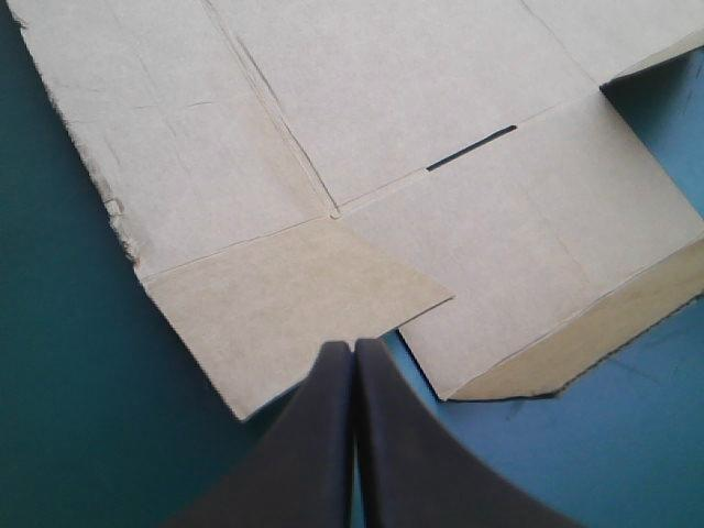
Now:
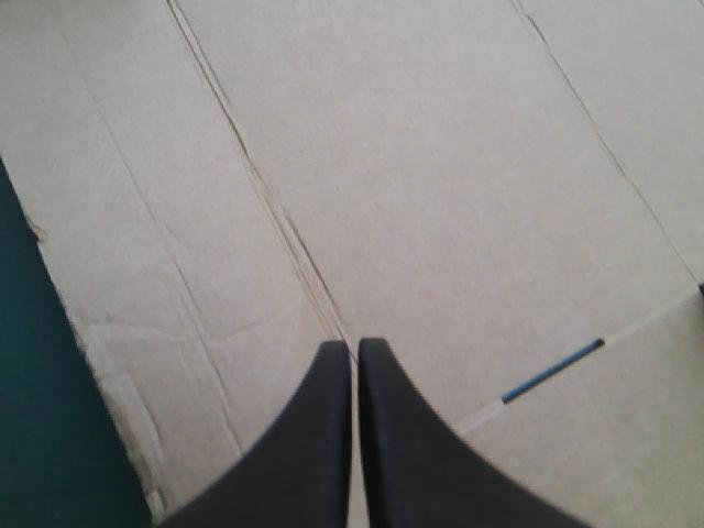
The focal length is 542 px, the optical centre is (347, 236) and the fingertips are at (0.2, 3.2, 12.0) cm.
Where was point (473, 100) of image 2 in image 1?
out of view
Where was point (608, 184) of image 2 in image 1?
[516, 15]
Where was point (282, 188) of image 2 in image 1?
[233, 17]
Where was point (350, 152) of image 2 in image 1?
out of view
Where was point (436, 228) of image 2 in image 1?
[368, 48]
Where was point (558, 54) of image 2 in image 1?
out of view
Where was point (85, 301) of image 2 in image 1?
[58, 72]
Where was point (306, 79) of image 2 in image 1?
out of view
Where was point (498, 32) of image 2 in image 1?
out of view
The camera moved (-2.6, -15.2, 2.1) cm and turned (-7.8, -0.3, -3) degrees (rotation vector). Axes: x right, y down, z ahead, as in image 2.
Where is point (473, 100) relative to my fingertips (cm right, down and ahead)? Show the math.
Same point in image 1: out of view, so can't triangulate
Depth by eye ≈ 29.7 cm
Right of the camera = (x - centre x) × depth / focal length = (473 - 347) × 29.7 / 542 = 6.9 cm
Down from the camera = (y - centre y) × depth / focal length = (100 - 236) × 29.7 / 542 = -7.5 cm
From the fingertips = (right, down, depth) - fingertips = (6.9, -7.5, 29.7) - (0.2, 3.2, 12.0) = (6.7, -10.7, 17.7) cm
Would closing now pinch that exact spot? no
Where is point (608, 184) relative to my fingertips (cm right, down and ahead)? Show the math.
Same point in image 1: (516, 15)
Lens distortion: small
With the camera's turn undone = (516, 15) rotated by (7.8, 0.3, 3) degrees = (545, -67)
Parallax in y = -67 - 184 = -251 px
Pixels from centre = -67 - 236 = -303 px
Depth = (focal length × move down - pixels from centre × move ahead) / parallax = (542 × (-15.2) - (-303) × 2.1) / (-251) = (-8238.4 - (-636.3)) / (-251) = -7602.1 / (-251) = 30.3 cm
Right of the camera ≈ 14.4 cm
Down from the camera ≈ -2.9 cm
From the fingertips = (right, down, depth) - fingertips = (14.4, -2.9, 30.3) - (0.2, 3.2, 12.0) = (14.2, -6.1, 18.3) cm
Would closing now pinch that exact spot? no
